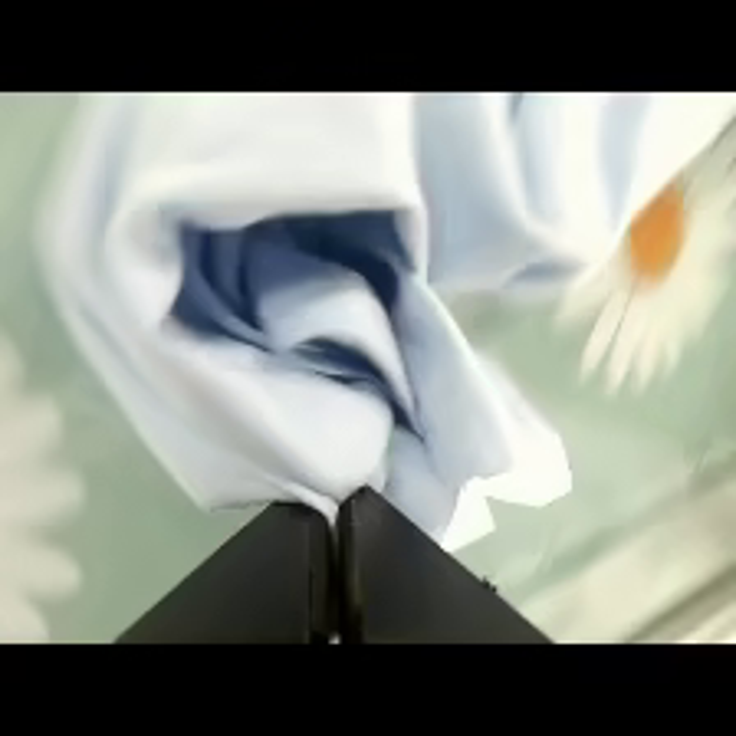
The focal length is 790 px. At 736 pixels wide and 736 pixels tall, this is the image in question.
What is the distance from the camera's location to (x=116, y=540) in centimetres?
25.6

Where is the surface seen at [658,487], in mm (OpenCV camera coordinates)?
(164, 56, 410)

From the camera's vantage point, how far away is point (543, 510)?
367mm

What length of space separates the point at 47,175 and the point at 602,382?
260 millimetres

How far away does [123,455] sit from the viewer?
251mm

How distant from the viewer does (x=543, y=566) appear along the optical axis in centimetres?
37.5

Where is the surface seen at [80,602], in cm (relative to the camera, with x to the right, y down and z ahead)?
(-8.5, 7.2, 25.6)

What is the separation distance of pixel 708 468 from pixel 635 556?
6.6cm

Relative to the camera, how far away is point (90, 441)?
24.5cm

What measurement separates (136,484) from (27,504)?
3.3cm

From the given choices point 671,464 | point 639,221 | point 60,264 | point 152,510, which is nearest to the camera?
point 60,264

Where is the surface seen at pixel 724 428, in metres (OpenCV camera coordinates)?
(0.208, 0.026, 0.430)

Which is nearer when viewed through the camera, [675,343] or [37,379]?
[37,379]

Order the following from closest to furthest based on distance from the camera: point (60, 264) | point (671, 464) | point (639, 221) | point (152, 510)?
point (60, 264) < point (152, 510) < point (639, 221) < point (671, 464)

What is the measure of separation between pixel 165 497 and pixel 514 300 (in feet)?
0.534

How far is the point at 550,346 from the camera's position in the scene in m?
0.345

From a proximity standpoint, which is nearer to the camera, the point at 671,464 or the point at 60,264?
the point at 60,264

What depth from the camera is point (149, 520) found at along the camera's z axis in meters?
0.261

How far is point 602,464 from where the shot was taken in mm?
382

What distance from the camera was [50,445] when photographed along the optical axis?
23.9 cm

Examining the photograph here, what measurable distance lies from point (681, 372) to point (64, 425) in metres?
0.302

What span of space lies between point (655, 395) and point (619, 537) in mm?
74

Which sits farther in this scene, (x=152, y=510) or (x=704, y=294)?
(x=704, y=294)
